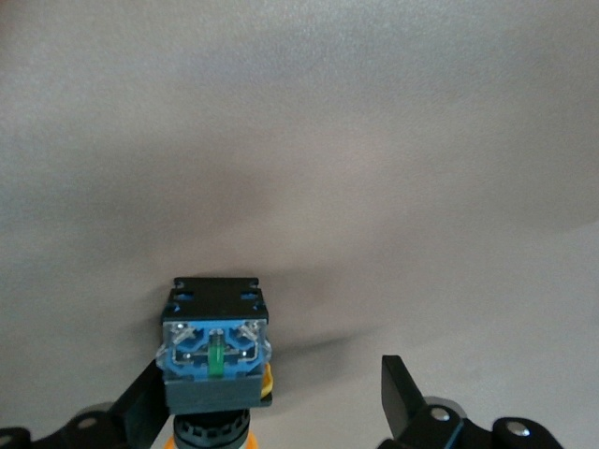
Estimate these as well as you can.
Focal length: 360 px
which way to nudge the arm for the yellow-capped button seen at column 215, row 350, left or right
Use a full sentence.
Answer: Horizontally, the yellow-capped button seen at column 215, row 350 is offset from the gripper to the left.
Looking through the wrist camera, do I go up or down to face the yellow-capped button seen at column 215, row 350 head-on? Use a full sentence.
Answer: In my own camera frame, to point at the yellow-capped button seen at column 215, row 350 I have to go up.
